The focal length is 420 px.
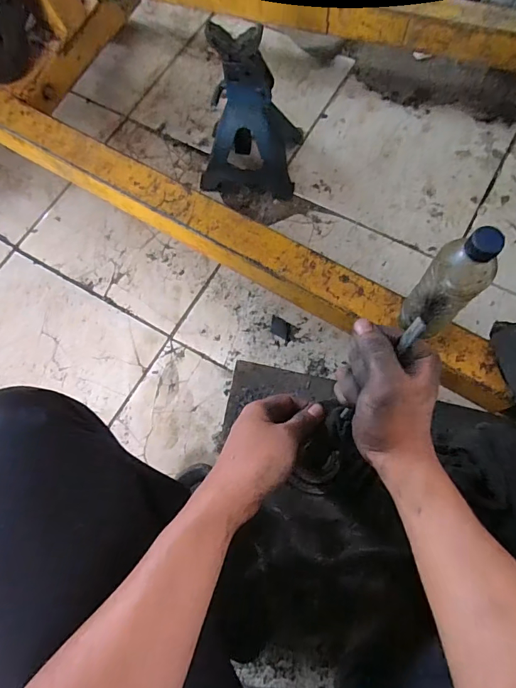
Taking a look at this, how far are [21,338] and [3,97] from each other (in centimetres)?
43.6

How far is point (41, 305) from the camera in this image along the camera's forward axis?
0.82 metres

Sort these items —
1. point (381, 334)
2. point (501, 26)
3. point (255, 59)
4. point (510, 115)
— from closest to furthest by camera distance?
point (381, 334)
point (255, 59)
point (501, 26)
point (510, 115)

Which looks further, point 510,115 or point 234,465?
point 510,115

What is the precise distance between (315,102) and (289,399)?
781mm

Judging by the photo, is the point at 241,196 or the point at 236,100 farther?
the point at 241,196

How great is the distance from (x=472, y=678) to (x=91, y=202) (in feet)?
3.07

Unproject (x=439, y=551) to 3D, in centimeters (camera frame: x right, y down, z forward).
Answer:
(12.4, 14.2, 28.8)

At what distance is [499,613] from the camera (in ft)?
0.84

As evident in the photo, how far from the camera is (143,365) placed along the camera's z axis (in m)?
0.78

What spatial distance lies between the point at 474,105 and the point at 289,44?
43.3 centimetres

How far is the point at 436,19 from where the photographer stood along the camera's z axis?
770 millimetres

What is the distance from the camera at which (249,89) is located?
72.1cm

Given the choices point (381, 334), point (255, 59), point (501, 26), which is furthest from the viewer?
point (501, 26)

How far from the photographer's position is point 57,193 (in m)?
0.89

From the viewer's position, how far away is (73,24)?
782 millimetres

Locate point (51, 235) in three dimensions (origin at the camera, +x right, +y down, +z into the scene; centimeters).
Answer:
(-42.5, -22.4, 86.8)

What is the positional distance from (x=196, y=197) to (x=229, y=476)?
507 millimetres

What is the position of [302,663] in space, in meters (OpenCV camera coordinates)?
(0.067, 0.473, 0.625)

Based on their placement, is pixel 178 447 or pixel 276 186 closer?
pixel 178 447

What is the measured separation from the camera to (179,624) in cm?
30.1

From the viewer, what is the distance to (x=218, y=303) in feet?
2.68

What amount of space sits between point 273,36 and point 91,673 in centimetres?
116.3
